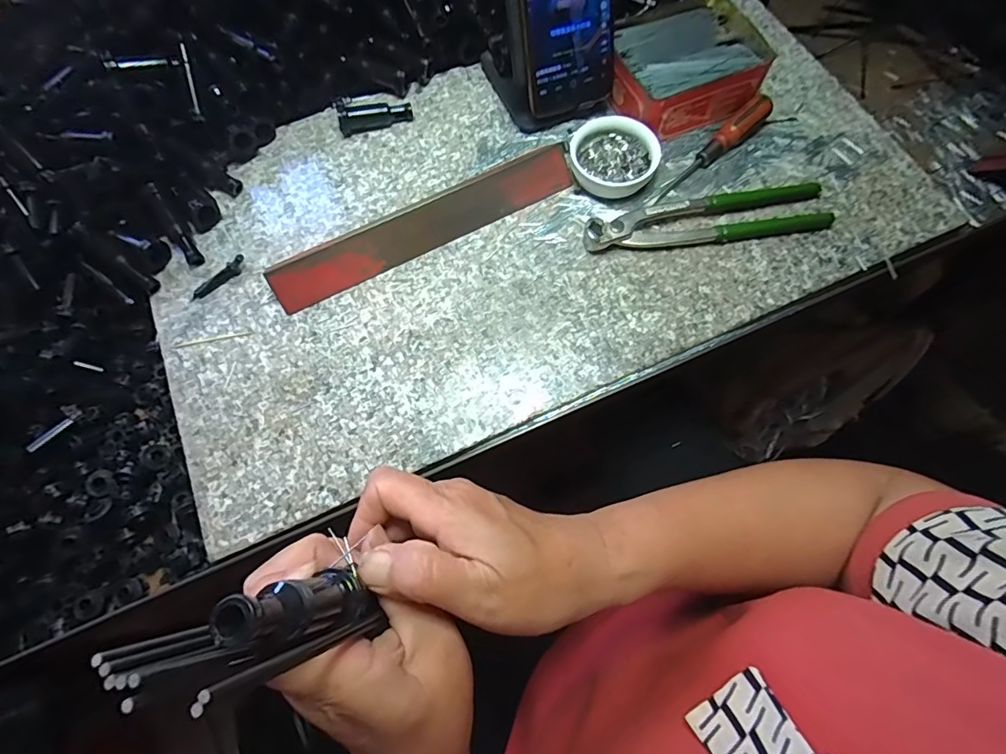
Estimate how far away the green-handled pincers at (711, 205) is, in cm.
40.1
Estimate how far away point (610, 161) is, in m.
0.405
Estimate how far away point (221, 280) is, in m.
0.393
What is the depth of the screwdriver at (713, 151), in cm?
42.3
